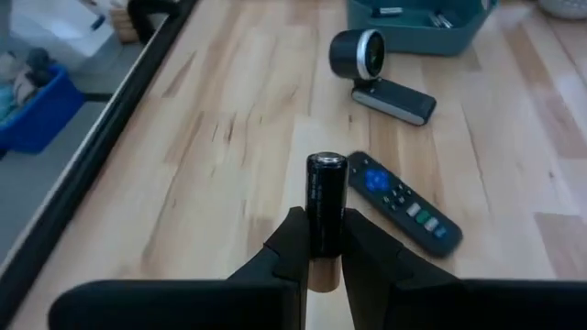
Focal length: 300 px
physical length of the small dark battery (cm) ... 3.6
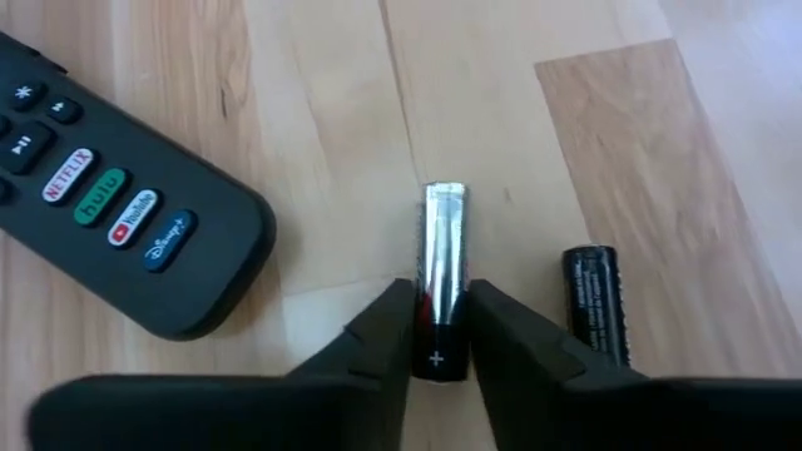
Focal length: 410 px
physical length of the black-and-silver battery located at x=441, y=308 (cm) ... 4.6
